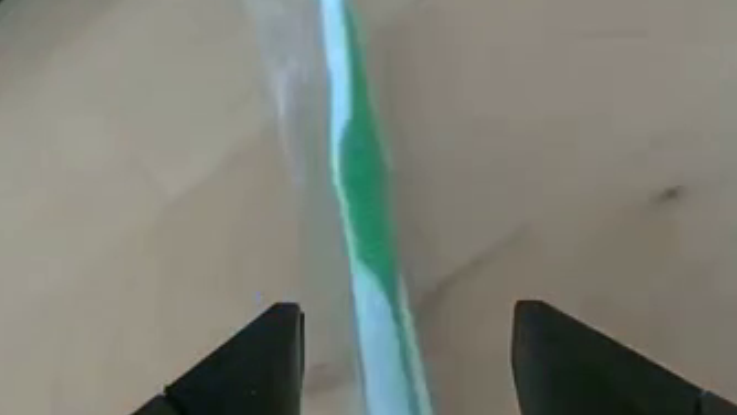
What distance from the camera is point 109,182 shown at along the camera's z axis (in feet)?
0.521

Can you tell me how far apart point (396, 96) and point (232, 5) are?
0.042 m

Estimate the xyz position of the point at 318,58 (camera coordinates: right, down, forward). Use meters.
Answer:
(-0.011, -0.031, 0.150)

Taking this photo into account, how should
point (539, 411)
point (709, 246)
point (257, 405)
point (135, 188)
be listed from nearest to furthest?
1. point (257, 405)
2. point (539, 411)
3. point (709, 246)
4. point (135, 188)

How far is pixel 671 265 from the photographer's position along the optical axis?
13.6 cm

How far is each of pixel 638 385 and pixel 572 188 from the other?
67 millimetres

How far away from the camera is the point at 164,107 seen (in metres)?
0.157

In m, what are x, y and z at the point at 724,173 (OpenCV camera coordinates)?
(0.066, -0.006, 0.134)

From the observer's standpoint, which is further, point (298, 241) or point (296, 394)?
point (298, 241)

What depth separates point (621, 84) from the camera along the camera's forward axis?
13.8 cm

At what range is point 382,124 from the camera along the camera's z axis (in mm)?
147

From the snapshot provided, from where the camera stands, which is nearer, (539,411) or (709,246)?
(539,411)

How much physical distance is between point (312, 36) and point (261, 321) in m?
0.074

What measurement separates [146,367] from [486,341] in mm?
74

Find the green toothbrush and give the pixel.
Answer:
(343,129)

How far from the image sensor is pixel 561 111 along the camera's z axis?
14.0 centimetres

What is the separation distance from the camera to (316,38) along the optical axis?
5.91 inches

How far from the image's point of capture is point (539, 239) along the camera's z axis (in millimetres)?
140
